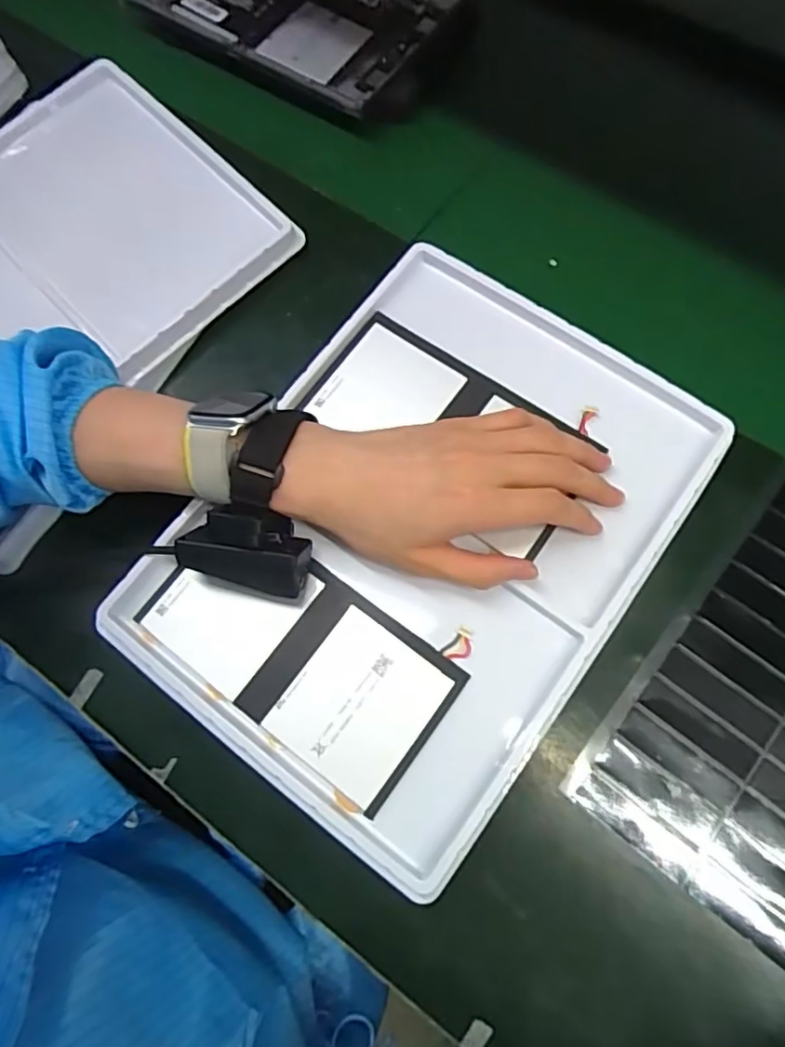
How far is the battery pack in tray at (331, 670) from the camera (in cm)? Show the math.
Endpoints: (175, 570), (419, 748)
Physical size ≈ 17.2 cm
Size in the image = √((419 − 175)² + (748 − 570)²) = 302 px
Focal length ≈ 620 px
Depth = focal length × physical size / size in the image = 620 × 17.2 / 302 = 35.3 cm
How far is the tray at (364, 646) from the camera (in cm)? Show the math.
Endpoints: (608, 344), (255, 771)
Physical size ≈ 33.6 cm
Size in the image = √((608 − 255)² + (771 − 344)²) = 554 px
Depth = focal length × physical size / size in the image = 620 × 33.6 / 554 = 37.6 cm
